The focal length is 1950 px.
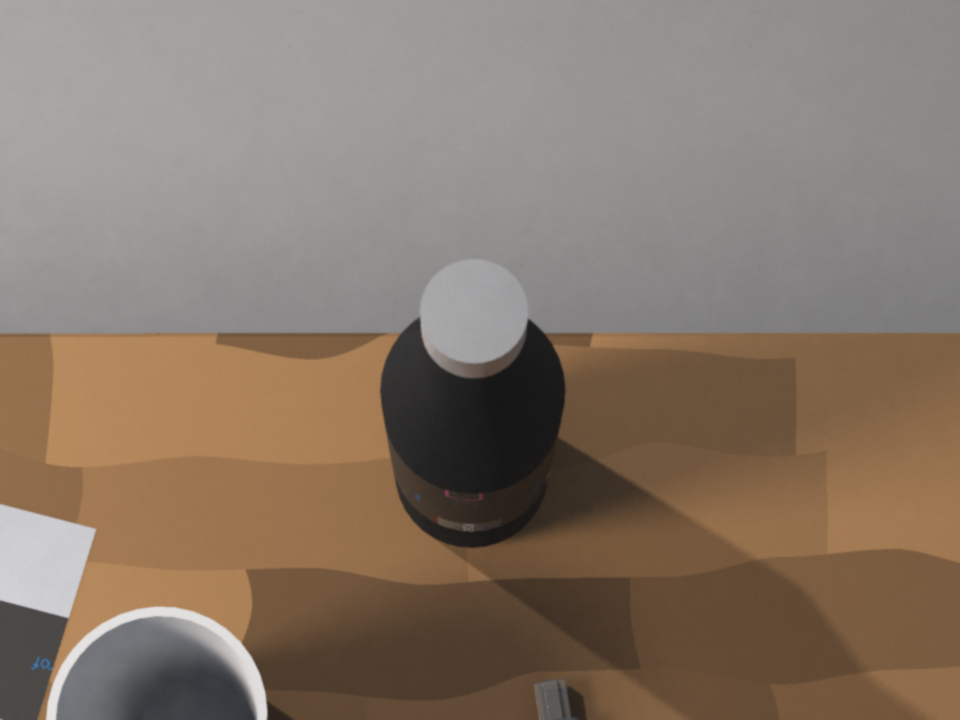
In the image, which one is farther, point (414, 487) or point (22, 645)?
point (22, 645)

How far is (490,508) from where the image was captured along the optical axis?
67.5cm

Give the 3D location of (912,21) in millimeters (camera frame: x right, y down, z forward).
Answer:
(342, -268, 1545)

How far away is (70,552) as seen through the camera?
75.5 centimetres

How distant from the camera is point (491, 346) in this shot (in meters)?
0.538

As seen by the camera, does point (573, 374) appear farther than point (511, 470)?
Yes

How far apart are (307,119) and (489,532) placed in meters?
0.845

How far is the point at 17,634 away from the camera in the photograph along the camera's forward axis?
0.747m

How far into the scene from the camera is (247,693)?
0.709m

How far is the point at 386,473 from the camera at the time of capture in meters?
0.764

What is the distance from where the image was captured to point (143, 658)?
2.266 feet

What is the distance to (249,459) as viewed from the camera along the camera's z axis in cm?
76.5

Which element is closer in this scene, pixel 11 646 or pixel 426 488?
pixel 426 488

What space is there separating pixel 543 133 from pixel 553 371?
0.917 m

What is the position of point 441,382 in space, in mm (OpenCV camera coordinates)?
(-11, 7, 572)

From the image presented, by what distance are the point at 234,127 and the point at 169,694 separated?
84.2 centimetres

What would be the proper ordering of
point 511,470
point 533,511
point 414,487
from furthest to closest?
point 533,511
point 414,487
point 511,470

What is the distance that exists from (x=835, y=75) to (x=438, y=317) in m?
1.056

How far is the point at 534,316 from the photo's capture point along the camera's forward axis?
1.482m

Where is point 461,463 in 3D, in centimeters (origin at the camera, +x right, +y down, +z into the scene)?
(-0.6, 3.3, 61.5)

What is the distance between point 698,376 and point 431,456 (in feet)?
0.621

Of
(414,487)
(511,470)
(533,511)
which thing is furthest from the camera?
(533,511)

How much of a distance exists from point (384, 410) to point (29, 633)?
0.675 ft
